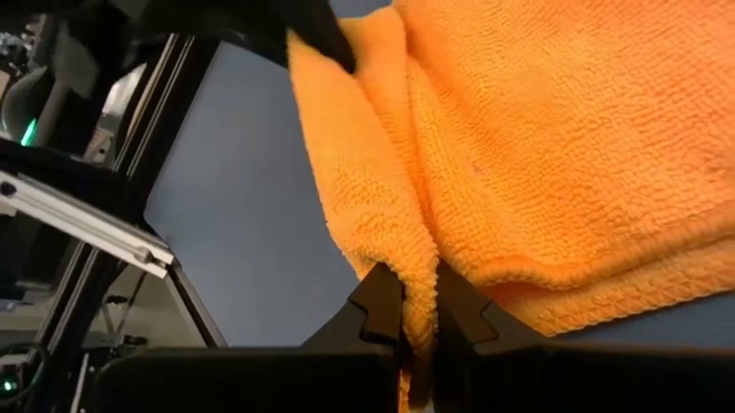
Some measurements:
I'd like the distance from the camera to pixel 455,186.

116 millimetres

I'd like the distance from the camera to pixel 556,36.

120 millimetres

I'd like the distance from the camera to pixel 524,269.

99 millimetres

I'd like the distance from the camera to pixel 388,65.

149 millimetres

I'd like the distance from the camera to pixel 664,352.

35 millimetres

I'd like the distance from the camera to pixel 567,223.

100 millimetres

